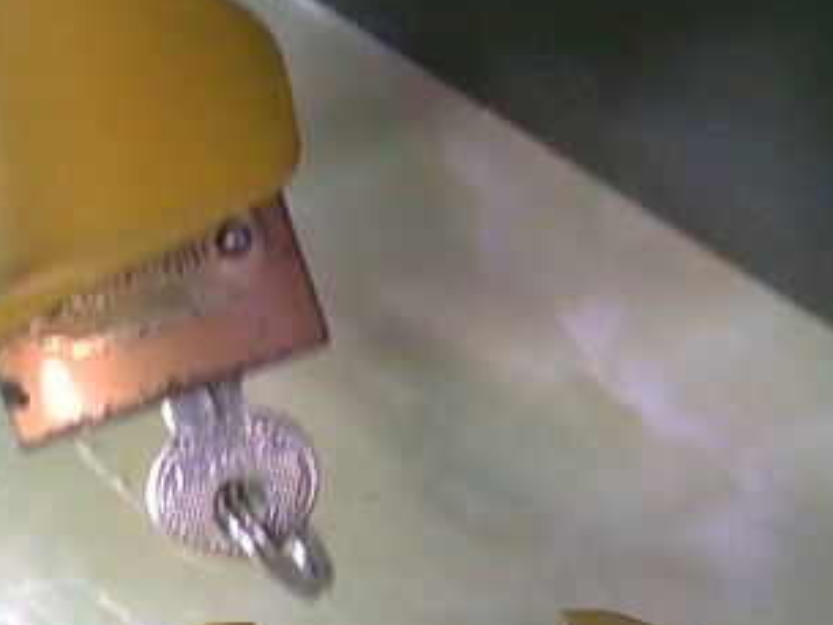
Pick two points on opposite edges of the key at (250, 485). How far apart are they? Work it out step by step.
True size: about 1.4 cm
Edge pixels: (219, 554), (282, 415)
Size in pixels = sqrt((282 - 219)^2 + (554 - 415)^2) = 153 px
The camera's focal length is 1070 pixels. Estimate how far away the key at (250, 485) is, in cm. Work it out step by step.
Distance = focal length * true size / size in pixels = 1070 * 1.4 / 153 = 9.8 cm
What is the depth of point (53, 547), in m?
0.136
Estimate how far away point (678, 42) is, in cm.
8.9
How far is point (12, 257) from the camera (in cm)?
6.8
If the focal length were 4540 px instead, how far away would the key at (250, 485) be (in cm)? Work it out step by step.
Distance = focal length * true size / size in pixels = 4540 * 1.4 / 153 = 41.5 cm
